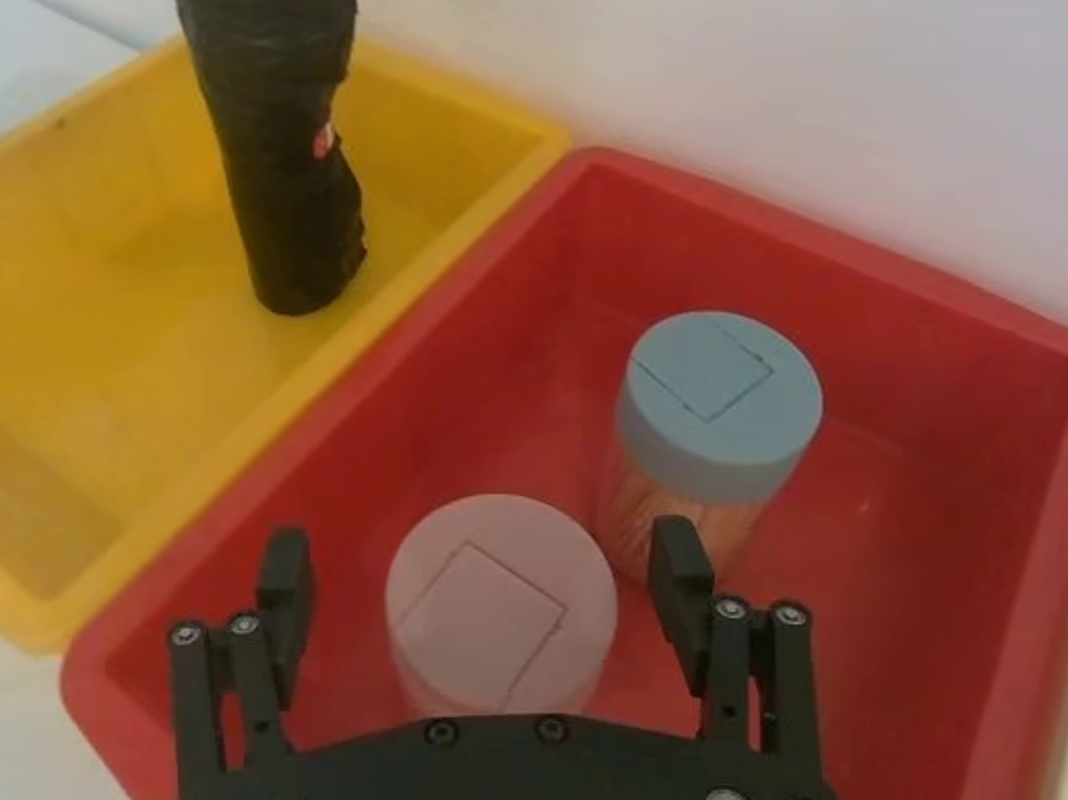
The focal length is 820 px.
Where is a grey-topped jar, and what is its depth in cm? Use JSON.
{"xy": [719, 404], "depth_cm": 21.1}
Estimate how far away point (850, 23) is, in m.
0.259
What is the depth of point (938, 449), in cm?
28.9
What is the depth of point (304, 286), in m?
0.335
